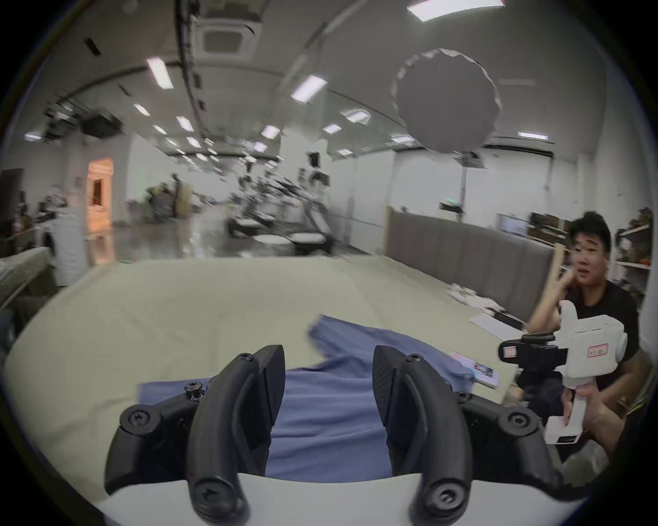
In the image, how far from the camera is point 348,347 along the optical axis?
0.433 m

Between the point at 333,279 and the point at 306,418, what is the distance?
668mm

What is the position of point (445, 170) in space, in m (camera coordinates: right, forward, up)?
(4.471, 6.066, 3.579)

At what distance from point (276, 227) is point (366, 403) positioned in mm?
5175

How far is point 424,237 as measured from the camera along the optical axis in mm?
1110

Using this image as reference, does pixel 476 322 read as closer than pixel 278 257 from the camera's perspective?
Yes

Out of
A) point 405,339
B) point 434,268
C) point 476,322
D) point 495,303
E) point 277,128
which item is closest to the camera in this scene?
point 405,339

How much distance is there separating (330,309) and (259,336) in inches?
10.08

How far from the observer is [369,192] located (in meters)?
3.170

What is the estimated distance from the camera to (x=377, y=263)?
1.214 meters

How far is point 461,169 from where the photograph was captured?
5.522m

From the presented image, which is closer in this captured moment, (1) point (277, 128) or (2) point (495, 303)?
(2) point (495, 303)

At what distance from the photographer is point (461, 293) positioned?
0.797 m

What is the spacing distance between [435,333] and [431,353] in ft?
0.479

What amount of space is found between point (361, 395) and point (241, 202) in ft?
13.169

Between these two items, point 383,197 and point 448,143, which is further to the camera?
point 383,197

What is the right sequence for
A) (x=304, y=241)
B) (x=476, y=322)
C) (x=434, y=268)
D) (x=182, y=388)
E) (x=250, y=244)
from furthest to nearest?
(x=250, y=244), (x=304, y=241), (x=434, y=268), (x=476, y=322), (x=182, y=388)

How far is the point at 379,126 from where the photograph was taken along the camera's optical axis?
728.0cm

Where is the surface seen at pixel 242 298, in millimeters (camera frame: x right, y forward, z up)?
(-289, 599, -116)

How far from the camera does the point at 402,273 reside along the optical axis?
106.6cm

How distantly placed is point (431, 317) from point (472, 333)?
16.1 centimetres

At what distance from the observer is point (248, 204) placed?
3665 millimetres

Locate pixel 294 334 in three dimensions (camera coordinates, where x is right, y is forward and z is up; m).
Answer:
(-0.088, 0.466, -0.180)
